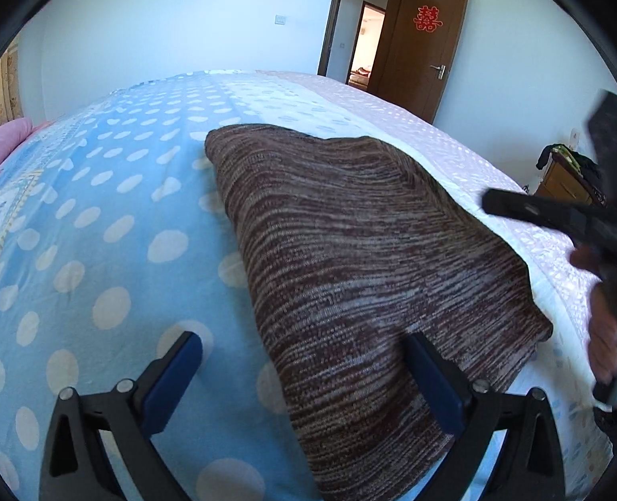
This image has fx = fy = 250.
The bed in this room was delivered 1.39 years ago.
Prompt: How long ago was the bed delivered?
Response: The bed was delivered 1.39 years ago.

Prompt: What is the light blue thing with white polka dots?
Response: A bed cover.

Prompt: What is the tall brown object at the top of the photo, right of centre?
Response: A wooden door.

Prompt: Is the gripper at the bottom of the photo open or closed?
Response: The gripper is open.

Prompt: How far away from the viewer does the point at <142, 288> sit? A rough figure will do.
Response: 12 cm

